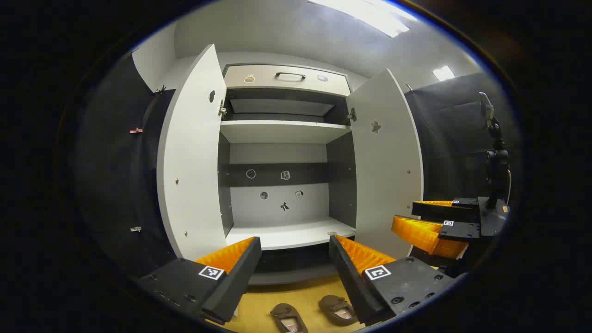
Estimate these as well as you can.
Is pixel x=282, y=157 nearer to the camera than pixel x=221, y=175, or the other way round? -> Pixel x=221, y=175.
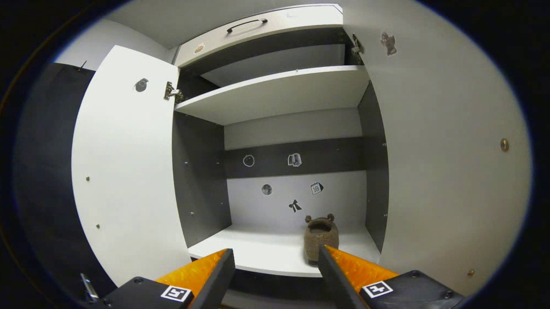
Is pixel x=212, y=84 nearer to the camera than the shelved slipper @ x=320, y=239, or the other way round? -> The shelved slipper @ x=320, y=239.
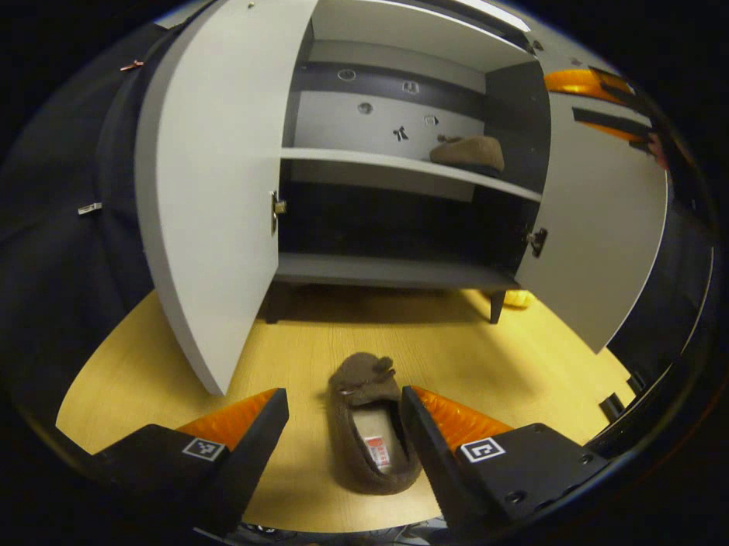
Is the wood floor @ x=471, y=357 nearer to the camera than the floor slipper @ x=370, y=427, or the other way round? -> The floor slipper.
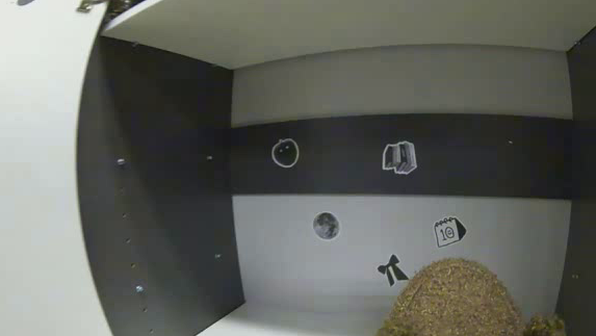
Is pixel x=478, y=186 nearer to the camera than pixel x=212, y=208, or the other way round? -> Pixel x=478, y=186.
